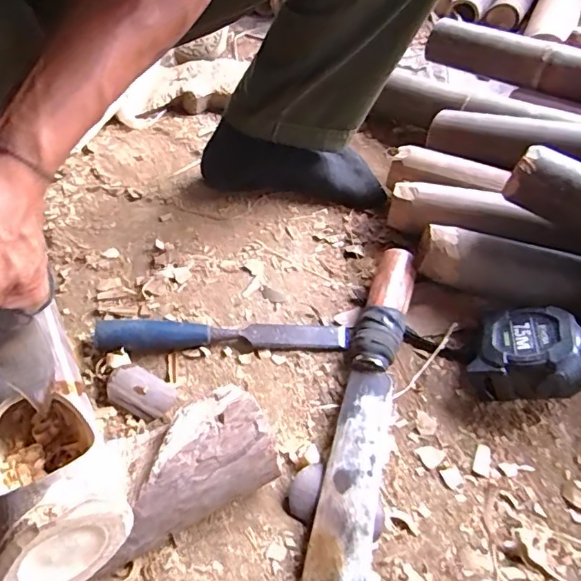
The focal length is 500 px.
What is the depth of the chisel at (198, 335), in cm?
44.7
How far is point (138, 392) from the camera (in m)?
0.406
